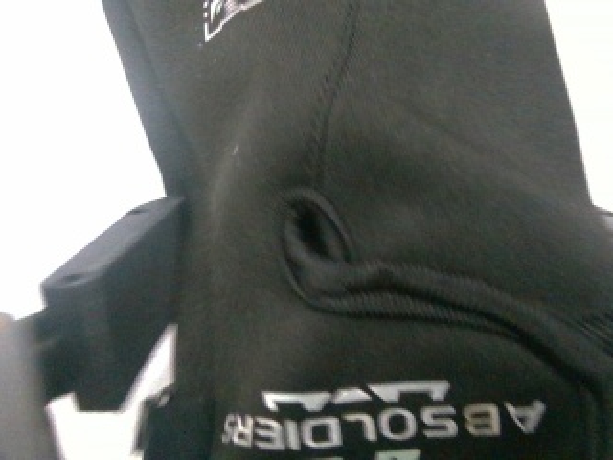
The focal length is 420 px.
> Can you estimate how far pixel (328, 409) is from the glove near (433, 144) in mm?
distance from the glove near (433, 144) to pixel (328, 409) is roughly 49 mm
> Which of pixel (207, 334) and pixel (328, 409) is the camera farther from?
Of pixel (207, 334) and pixel (328, 409), the camera is farther from pixel (207, 334).
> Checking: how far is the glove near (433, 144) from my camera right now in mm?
The camera sees the glove near (433, 144) at a depth of 75 mm.
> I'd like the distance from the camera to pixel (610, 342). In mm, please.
Pixel (610, 342) lies at roughly 62 mm from the camera.
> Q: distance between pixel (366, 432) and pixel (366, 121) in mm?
The estimated distance from pixel (366, 121) to pixel (366, 432) is 53 mm.
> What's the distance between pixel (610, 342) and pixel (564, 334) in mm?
Pixel (610, 342) and pixel (564, 334) sit about 8 mm from each other.
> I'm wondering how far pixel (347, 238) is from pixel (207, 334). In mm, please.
A straight line from pixel (207, 334) to pixel (347, 238) would be 35 mm long.
